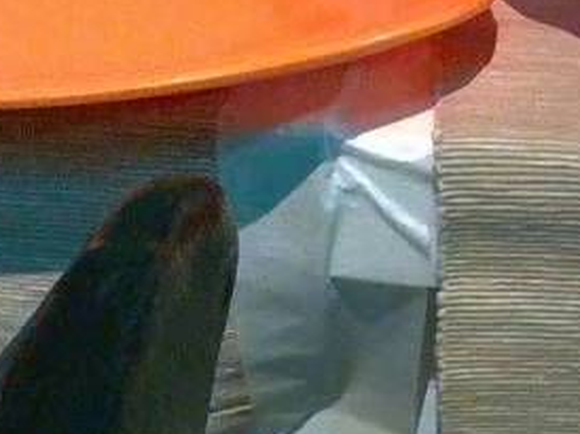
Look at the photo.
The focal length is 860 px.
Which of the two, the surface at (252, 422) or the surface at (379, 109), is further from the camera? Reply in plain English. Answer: The surface at (252, 422) is the farther one.
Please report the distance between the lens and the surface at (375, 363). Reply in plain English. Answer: It's roughly 20.8 cm from the lens.
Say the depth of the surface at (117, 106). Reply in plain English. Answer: Its depth is about 17.4 cm.
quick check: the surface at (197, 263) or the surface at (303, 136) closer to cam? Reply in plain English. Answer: The surface at (197, 263), it seems.
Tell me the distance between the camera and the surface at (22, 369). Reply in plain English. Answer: 6.9 cm from the camera.
